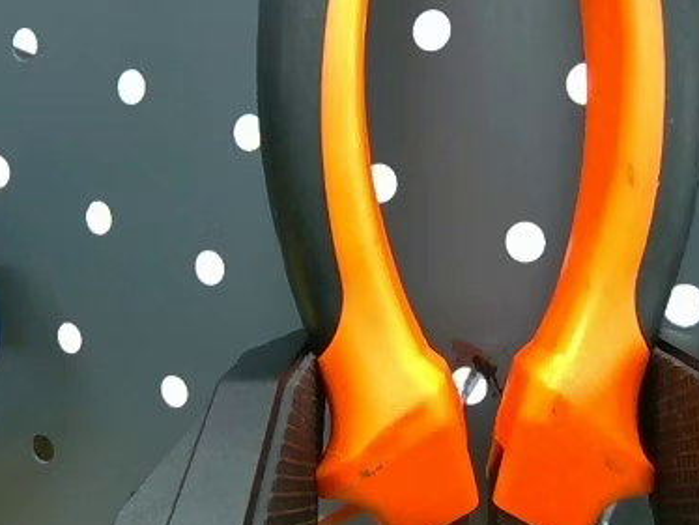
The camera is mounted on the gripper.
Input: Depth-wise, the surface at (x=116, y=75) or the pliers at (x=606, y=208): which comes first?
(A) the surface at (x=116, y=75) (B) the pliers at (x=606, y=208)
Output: (B)
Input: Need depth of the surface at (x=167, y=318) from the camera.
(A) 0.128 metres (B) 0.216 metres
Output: (A)
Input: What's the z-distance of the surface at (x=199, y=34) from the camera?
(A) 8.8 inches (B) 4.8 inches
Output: (B)
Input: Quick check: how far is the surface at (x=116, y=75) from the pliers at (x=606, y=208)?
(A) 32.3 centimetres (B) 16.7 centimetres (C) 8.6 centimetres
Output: (C)
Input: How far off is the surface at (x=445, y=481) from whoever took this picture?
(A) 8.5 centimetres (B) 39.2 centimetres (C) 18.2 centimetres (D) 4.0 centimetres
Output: (A)
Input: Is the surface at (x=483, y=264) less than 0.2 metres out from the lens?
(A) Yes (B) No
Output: (A)
